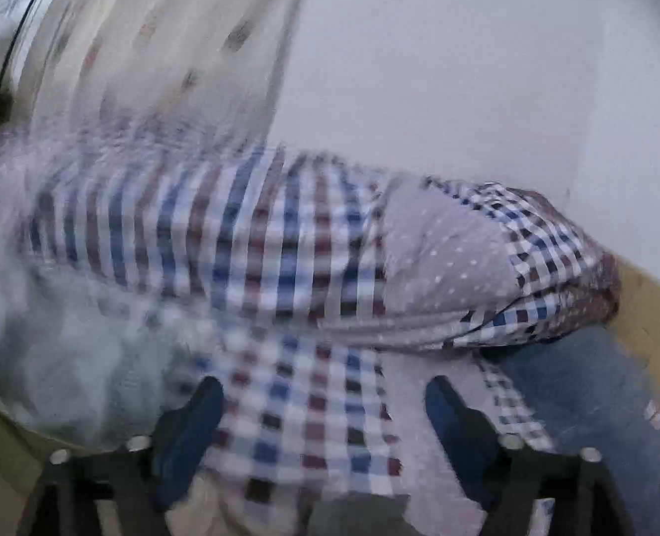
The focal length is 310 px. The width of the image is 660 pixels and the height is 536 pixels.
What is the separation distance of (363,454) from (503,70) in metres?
1.09

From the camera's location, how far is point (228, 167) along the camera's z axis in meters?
0.42

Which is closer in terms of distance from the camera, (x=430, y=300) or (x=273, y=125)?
(x=430, y=300)

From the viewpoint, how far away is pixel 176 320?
323 mm

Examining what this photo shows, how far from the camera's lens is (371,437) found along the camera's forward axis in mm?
288

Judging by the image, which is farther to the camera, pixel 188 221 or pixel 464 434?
pixel 188 221

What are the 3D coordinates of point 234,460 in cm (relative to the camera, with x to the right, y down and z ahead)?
(-8.1, 16.0, 21.1)

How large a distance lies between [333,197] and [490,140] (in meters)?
0.69

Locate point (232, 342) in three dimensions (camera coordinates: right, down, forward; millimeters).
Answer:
(-119, 89, 352)

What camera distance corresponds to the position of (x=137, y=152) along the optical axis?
0.39 m

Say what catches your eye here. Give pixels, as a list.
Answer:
- dark blue pillow [595, 399]

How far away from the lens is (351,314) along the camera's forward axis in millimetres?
443

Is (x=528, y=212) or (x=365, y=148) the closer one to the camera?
(x=528, y=212)

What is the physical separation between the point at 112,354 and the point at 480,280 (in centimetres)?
48.9

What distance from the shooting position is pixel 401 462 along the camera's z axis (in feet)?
0.87

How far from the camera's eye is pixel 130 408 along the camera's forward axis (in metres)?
0.19

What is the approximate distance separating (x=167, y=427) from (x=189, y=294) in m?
0.36

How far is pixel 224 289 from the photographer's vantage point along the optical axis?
1.356ft
